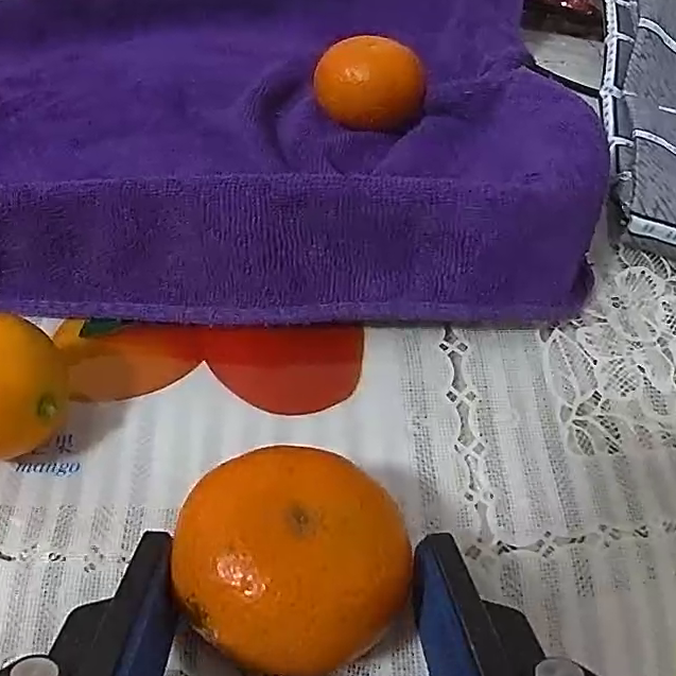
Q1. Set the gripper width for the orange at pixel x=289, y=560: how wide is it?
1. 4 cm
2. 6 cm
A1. 1

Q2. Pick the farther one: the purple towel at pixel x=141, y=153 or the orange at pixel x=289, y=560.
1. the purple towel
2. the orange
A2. 1

